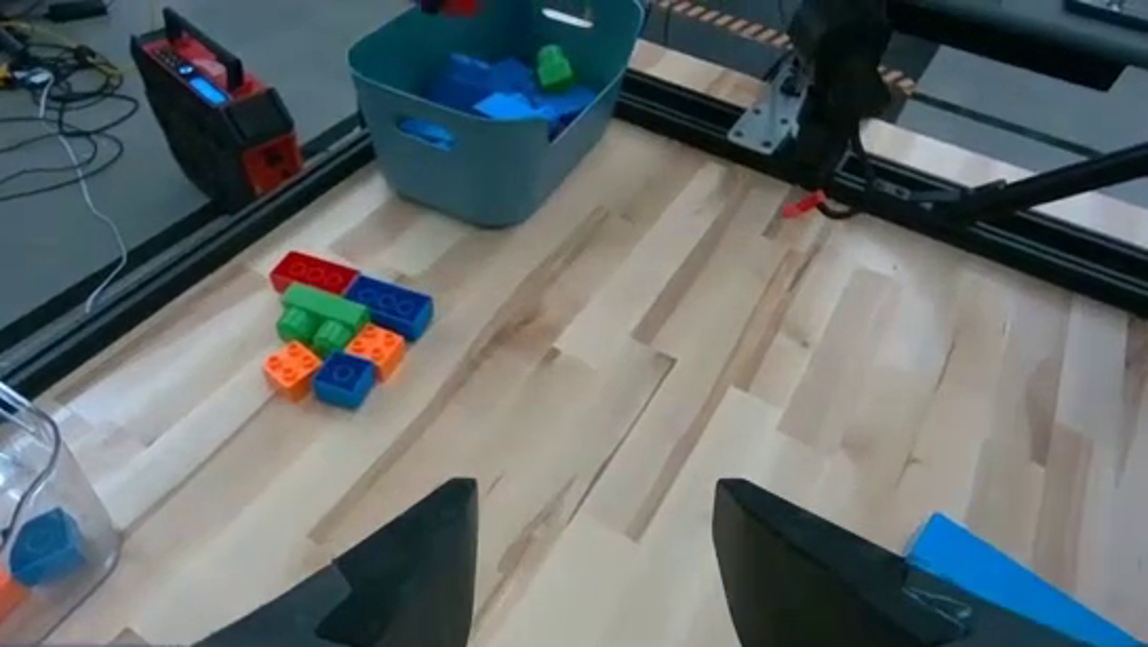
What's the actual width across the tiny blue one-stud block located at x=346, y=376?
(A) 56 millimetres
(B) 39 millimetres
B

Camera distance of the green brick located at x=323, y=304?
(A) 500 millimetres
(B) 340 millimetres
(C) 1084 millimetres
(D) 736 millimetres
A

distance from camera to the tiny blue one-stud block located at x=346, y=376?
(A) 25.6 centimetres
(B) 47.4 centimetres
B

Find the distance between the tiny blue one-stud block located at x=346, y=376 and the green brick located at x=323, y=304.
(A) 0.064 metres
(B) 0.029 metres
A

